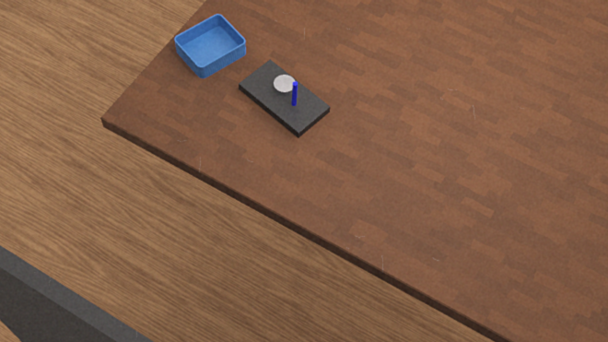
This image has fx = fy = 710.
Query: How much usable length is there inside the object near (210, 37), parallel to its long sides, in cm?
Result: 9.5
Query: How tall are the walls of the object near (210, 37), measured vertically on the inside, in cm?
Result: 2.8
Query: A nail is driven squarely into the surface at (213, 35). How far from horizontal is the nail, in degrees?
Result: 89
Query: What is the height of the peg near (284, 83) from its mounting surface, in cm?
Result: 1.1
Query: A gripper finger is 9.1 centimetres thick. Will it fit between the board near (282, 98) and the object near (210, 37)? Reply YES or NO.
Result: NO
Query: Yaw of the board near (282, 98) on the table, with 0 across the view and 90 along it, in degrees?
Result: 44
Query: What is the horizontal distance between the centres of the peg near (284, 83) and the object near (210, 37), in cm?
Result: 15.8
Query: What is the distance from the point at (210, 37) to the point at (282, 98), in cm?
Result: 19.3
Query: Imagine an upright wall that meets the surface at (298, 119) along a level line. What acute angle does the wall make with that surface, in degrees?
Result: 90
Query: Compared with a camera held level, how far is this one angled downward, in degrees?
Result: 58
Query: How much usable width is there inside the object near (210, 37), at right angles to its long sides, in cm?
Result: 8.1
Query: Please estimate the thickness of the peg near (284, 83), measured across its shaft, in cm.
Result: 3.6
